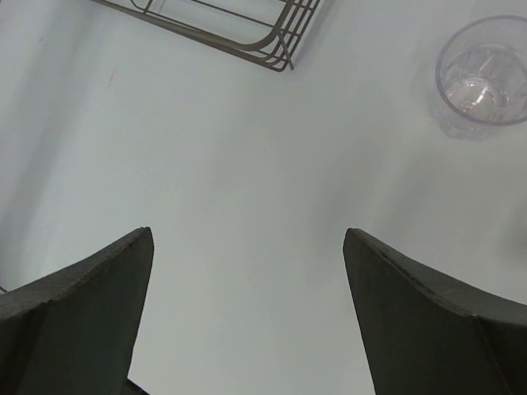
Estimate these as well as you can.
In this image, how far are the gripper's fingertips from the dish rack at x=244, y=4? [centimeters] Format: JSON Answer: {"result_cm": 37}
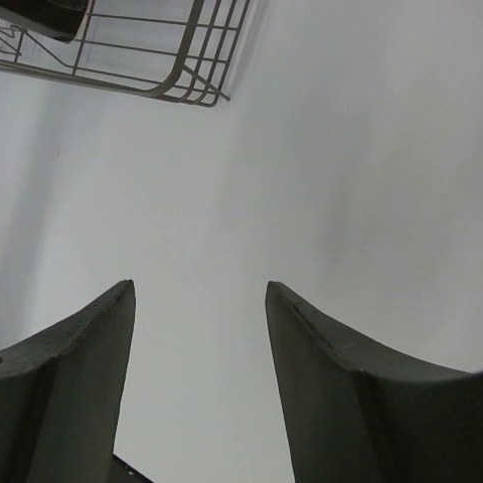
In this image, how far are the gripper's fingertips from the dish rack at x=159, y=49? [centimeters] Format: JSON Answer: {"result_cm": 35}
